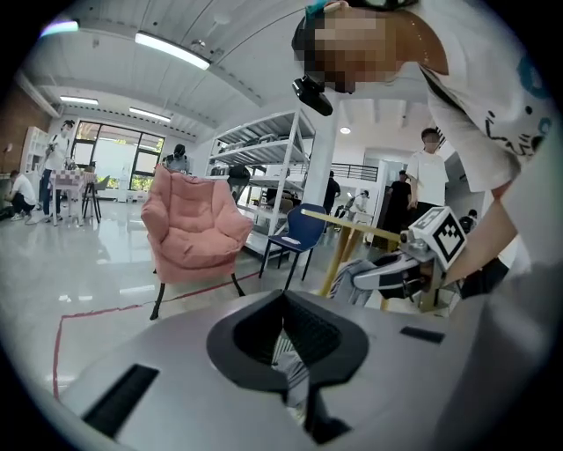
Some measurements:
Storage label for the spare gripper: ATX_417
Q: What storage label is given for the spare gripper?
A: The spare gripper's storage label is ATX_417.
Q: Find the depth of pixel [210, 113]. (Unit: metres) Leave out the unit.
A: 2.80
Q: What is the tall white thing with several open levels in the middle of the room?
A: A shelving rack
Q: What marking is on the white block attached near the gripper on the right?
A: It has a black and white square marker pattern, like a printed tag.
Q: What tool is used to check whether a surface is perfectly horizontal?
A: A spirit level
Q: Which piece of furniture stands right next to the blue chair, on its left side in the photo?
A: A padded armchair stands to the left of the blue chair.
